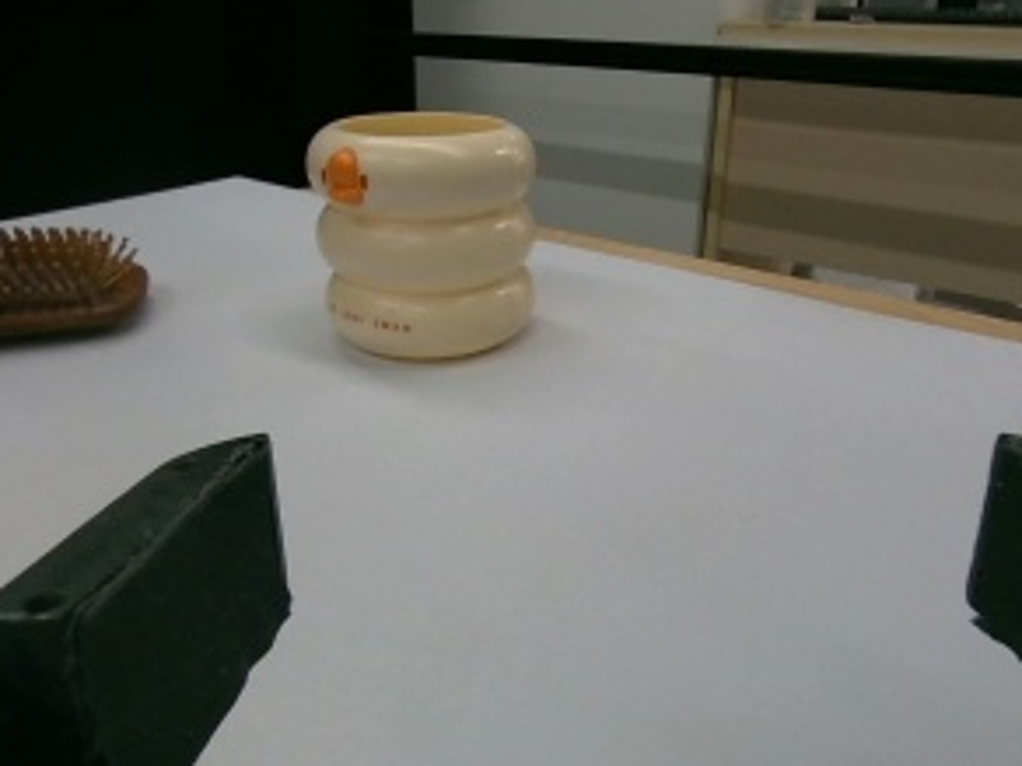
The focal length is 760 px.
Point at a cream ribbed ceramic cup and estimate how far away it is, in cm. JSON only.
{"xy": [421, 176], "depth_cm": 31.1}
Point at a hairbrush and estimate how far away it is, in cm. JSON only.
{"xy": [33, 285], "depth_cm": 37.5}
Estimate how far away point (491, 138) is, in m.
0.33
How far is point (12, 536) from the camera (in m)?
0.24
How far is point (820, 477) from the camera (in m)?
0.27
